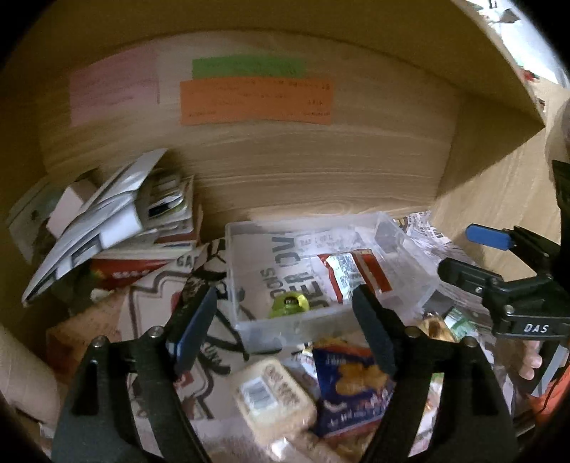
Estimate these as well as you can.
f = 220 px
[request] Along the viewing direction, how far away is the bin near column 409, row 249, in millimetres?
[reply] ~281 millimetres.
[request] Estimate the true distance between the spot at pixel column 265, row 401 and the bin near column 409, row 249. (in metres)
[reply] ~0.269 metres.
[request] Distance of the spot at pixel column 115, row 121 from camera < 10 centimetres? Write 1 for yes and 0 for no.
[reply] 0
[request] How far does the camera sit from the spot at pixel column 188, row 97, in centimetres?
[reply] ~21.6 centimetres.
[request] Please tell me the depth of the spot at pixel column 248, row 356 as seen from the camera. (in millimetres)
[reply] ~210 millimetres.
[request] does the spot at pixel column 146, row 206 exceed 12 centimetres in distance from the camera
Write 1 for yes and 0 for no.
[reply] 1
